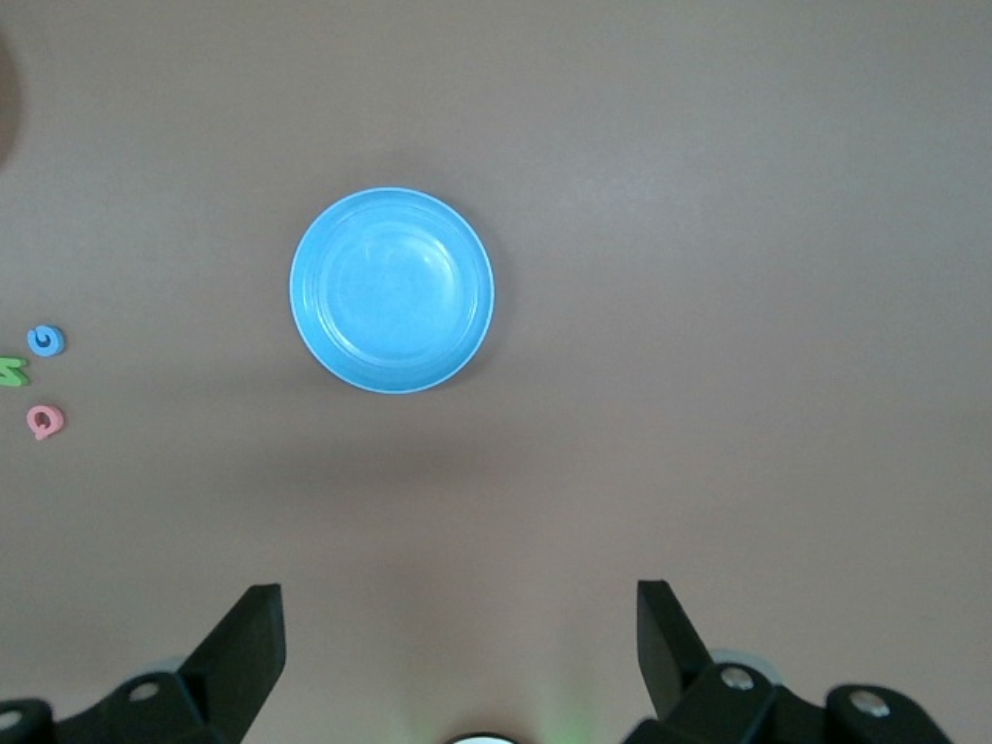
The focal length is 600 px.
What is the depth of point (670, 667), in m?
0.119
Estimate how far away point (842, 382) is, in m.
0.607
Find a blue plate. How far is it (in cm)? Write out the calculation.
Location: (391, 278)
Edges: (392, 188), (392, 392)
Apparent span = 392 - 188 = 204 px
True span ~ 19.7 cm
Depth = focal length * true span / apparent span = 600 * 19.7 / 204 = 57.9 cm
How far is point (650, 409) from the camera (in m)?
0.617
